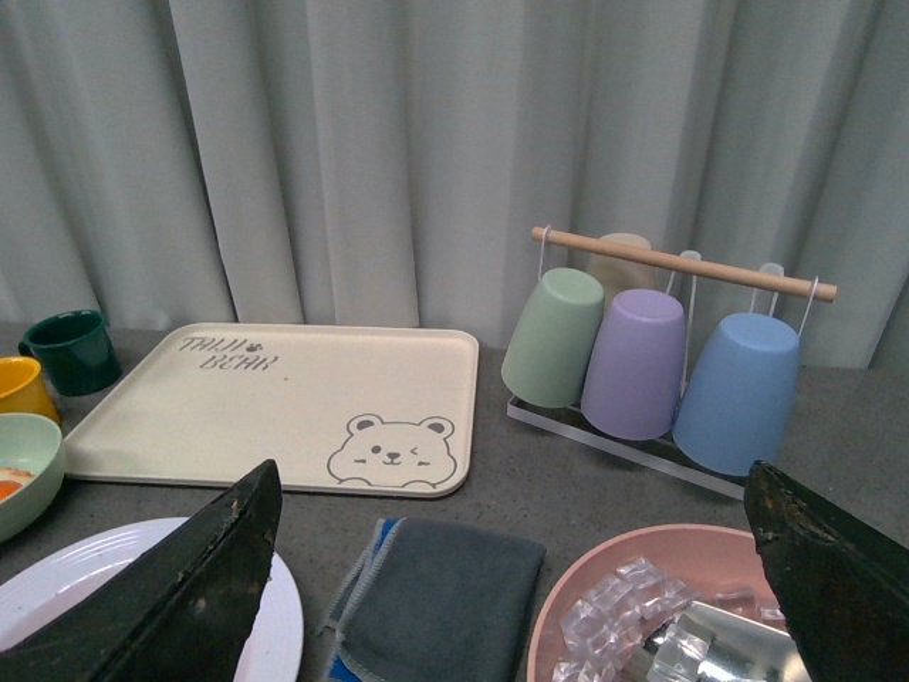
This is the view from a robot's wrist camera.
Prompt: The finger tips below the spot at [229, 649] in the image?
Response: no

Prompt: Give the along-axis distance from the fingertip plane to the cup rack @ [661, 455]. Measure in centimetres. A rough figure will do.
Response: roughly 31 cm

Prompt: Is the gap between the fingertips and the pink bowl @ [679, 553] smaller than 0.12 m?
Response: no

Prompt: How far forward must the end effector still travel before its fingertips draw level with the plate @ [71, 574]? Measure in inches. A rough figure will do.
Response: roughly 7 in

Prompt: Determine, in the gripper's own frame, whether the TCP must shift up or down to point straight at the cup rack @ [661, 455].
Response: down

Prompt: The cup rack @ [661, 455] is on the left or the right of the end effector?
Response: right

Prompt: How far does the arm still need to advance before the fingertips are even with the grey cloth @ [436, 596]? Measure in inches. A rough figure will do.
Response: roughly 7 in

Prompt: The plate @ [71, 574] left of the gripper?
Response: yes

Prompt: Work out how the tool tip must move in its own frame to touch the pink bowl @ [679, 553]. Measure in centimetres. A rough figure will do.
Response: right 12 cm; down 19 cm; forward 15 cm

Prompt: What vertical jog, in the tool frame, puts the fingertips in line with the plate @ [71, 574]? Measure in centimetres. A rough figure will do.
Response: down 25 cm

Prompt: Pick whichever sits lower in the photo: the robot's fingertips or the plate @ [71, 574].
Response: the plate @ [71, 574]

